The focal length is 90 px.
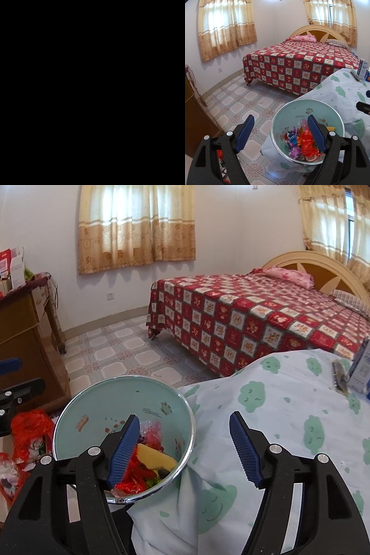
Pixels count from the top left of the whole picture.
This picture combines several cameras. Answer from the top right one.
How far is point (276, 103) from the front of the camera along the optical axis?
3.823 ft

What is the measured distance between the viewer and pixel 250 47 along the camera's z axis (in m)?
2.089

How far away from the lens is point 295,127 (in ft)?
1.108

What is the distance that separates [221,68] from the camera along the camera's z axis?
1.633 metres

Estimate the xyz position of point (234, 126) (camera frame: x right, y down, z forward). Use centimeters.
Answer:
(-52.3, 40.8, 90.3)

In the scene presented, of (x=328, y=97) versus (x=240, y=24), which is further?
(x=240, y=24)

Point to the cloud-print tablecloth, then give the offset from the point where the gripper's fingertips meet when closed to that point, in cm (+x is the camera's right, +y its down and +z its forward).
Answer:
[342, 91], offset (26.3, -4.2, 16.4)

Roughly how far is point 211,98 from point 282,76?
147.5 cm

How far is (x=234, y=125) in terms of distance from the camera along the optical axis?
3.024 feet

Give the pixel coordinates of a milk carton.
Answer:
(363,69)

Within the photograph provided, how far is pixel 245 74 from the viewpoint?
4.537ft

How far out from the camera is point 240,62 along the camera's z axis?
6.622 feet

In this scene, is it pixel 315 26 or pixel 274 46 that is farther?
pixel 315 26

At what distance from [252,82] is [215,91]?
2.961 feet

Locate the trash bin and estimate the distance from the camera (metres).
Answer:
(288,112), 0.309 metres

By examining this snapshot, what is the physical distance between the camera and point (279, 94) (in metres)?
1.307

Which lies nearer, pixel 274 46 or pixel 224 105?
pixel 224 105

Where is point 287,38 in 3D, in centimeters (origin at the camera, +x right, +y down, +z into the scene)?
(32.5, -185.8, 257.1)

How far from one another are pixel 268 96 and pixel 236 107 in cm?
51.9

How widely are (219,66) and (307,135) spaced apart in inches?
80.38
